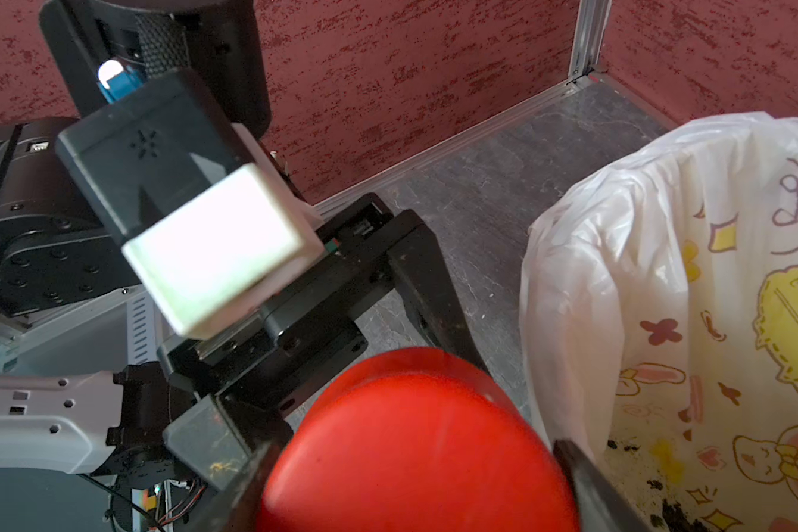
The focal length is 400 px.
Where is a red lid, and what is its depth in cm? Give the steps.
Position in the image: (420, 506)
Edges: (270, 477), (563, 477)
Apparent size = 563 - 270 = 293 px
Real size ≈ 5.4 cm
Distance from the camera = focal length · real size / apparent size = 400 · 5.4 / 293 = 7.4 cm
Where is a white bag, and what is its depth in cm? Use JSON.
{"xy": [757, 285], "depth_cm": 24.1}
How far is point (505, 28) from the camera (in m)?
0.64
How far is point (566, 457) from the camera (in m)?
0.09
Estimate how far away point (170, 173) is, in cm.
7.8
